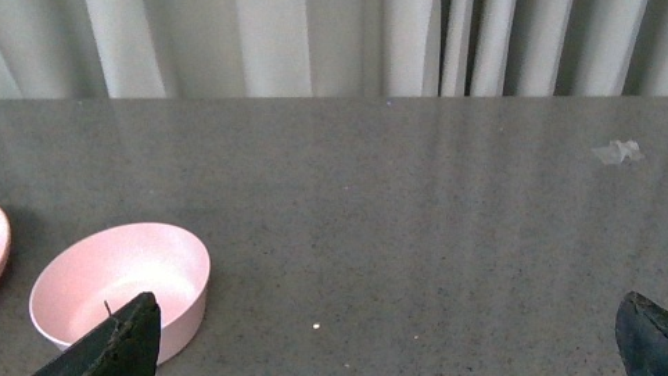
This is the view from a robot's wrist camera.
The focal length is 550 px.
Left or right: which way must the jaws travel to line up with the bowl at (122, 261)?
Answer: Left.
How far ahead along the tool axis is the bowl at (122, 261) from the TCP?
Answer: About 26.2 centimeters.
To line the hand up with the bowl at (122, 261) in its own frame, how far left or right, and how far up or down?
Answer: 17.9 centimeters left, 19.5 centimeters down.
